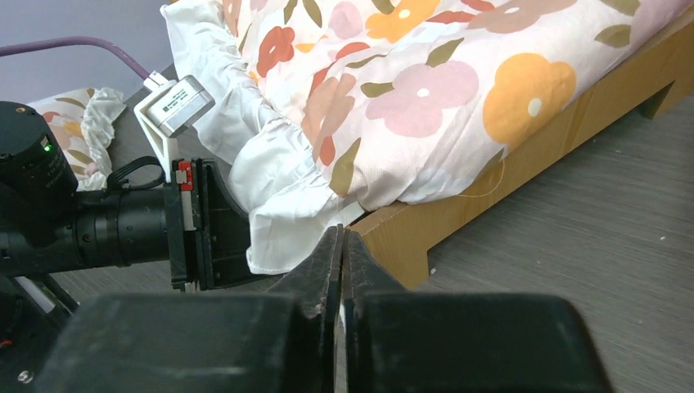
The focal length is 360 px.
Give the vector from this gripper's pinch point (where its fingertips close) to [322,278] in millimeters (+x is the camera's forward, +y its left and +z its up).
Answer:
(-59, 4, -4)

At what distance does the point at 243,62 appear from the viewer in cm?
38.8

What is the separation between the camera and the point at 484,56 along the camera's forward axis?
0.672ft

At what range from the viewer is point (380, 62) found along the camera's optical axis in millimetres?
244

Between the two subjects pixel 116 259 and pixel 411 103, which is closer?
pixel 411 103

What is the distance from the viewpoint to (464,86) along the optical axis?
19.8 centimetres

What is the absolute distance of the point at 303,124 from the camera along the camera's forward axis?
0.27m

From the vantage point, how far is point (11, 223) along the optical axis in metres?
0.21

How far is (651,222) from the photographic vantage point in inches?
10.82

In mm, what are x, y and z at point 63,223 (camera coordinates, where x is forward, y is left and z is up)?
(229, 187, -17)

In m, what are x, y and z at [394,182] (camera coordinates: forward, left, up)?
(0.196, -0.025, 0.008)

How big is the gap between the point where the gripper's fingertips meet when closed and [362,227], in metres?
0.06

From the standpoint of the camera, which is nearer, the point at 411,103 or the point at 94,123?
the point at 411,103

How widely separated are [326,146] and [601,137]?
279 millimetres

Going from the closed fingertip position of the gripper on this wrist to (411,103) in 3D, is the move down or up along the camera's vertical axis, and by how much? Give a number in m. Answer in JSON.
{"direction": "up", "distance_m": 0.070}

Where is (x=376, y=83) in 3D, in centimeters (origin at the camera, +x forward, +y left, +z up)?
(22.6, -1.7, 7.3)

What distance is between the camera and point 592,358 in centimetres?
3.1

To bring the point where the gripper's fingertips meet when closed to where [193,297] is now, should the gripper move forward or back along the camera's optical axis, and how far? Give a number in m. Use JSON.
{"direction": "back", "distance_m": 0.115}

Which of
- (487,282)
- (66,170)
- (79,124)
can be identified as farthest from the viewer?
(79,124)

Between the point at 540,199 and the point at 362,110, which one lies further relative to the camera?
the point at 540,199

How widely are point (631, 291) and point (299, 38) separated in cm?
33.9

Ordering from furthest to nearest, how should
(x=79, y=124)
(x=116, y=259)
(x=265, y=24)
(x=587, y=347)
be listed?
(x=79, y=124) > (x=265, y=24) > (x=116, y=259) > (x=587, y=347)

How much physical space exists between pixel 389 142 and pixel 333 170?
0.117ft

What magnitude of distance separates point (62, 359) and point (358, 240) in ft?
0.34

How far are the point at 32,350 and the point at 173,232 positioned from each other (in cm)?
22.2

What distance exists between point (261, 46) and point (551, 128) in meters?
0.28

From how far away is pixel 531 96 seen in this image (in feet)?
0.65
